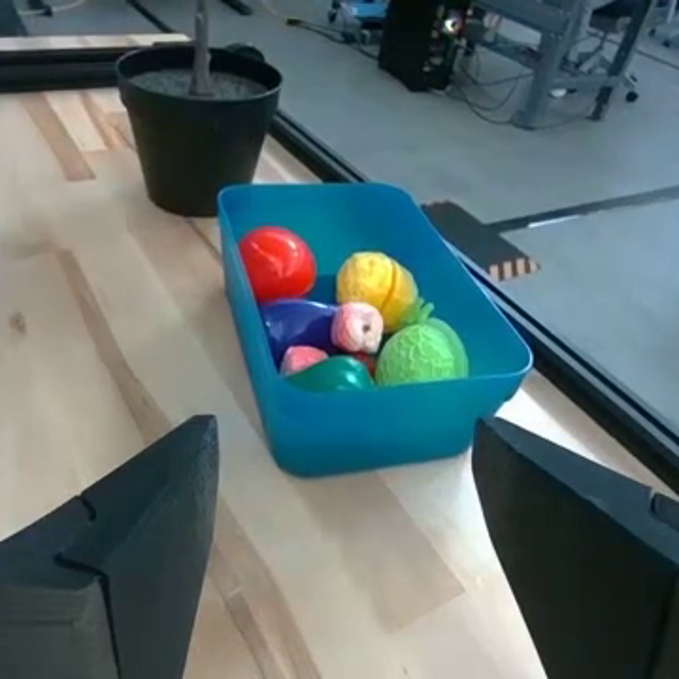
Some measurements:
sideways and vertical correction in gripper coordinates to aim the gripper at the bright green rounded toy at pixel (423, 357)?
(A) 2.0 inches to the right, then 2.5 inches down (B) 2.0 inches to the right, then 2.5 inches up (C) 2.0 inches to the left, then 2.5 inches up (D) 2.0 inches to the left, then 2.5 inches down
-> A
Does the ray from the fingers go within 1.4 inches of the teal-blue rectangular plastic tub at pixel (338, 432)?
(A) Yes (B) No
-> B
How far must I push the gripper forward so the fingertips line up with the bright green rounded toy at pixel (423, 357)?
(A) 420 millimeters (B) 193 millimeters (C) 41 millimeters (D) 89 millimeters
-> B
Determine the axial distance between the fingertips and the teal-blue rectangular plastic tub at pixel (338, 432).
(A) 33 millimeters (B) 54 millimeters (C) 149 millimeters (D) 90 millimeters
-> C
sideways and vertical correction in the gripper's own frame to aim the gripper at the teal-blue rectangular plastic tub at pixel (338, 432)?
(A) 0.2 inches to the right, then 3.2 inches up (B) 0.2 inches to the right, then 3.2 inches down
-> B
